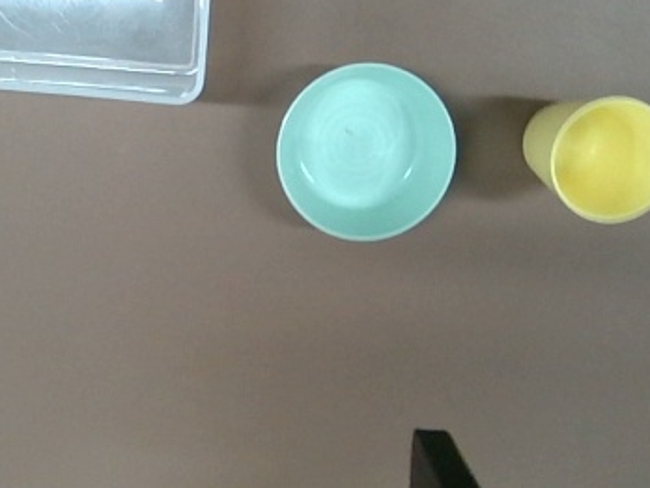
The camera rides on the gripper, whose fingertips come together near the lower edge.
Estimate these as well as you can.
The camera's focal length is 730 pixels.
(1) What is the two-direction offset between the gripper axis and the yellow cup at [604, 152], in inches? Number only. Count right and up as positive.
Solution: 10.4, 2.5
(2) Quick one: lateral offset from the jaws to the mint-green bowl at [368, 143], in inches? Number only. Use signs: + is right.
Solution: 4.0
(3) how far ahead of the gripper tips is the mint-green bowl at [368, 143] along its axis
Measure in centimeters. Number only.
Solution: 36.8
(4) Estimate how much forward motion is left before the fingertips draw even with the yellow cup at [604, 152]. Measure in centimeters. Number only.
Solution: 35.1
